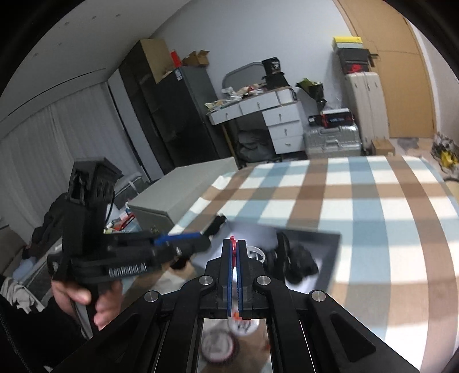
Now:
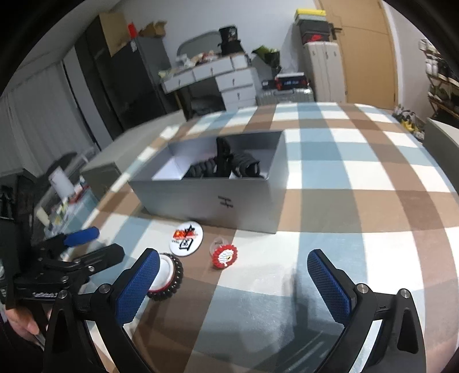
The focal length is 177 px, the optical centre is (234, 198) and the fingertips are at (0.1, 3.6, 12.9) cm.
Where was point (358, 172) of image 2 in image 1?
[400, 263]
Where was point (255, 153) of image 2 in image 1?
[312, 246]
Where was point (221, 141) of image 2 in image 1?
[281, 234]
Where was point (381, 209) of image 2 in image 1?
[410, 304]
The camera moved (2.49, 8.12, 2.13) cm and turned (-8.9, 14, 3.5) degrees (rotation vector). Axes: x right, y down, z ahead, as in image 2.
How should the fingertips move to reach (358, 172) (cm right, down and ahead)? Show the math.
Same point in image 1: (400, 263)
Lens distortion: too large to triangulate
Depth by eye ≈ 19.0 cm
Right of the camera ≈ 16.3 cm
Down from the camera ≈ -3.5 cm
Offset = (right, down, depth) - fingertips = (16.3, -3.5, 19.0) - (0.1, 3.6, 12.9) = (16.2, -7.1, 6.1) cm
Would the fingertips close on that exact spot? no
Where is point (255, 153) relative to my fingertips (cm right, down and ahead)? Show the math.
Same point in image 1: (312, 246)
Lens distortion: too large to triangulate
Depth by eye ≈ 21.7 cm
Right of the camera ≈ 2.6 cm
Down from the camera ≈ -5.8 cm
Offset = (right, down, depth) - fingertips = (2.6, -5.8, 21.7) - (0.1, 3.6, 12.9) = (2.5, -9.4, 8.8) cm
Would the fingertips close on that exact spot? no
